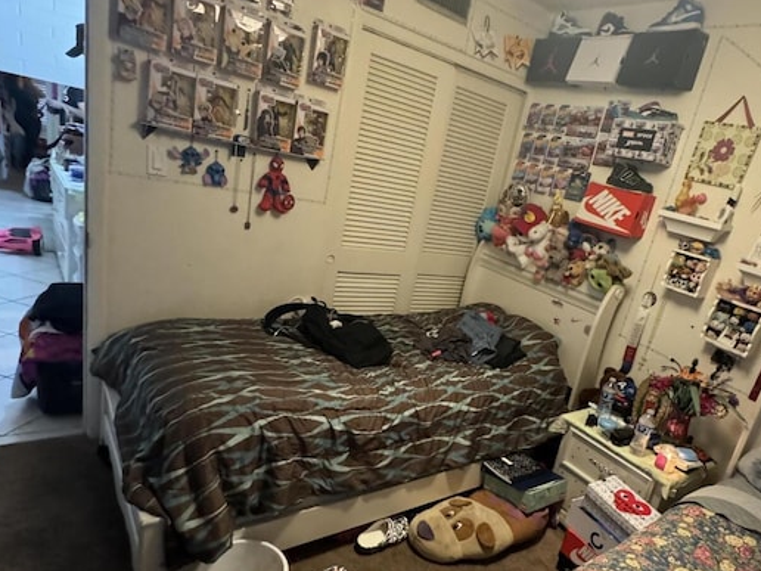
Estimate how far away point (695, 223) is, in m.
2.350
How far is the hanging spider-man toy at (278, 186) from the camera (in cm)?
241.8
